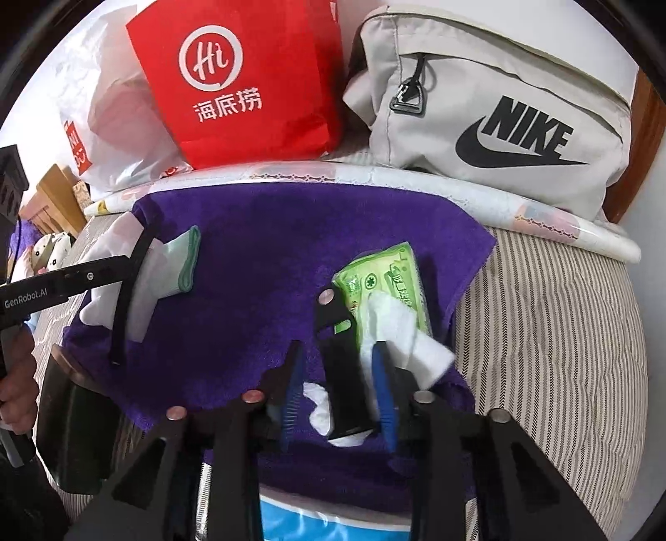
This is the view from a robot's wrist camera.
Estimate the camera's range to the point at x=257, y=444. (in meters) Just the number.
0.061

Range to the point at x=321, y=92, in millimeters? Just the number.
207

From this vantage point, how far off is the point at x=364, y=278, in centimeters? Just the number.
14.9

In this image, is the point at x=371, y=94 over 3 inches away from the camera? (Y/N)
Y.

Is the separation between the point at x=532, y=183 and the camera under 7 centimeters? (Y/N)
N.

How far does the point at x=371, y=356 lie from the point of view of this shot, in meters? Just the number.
0.112

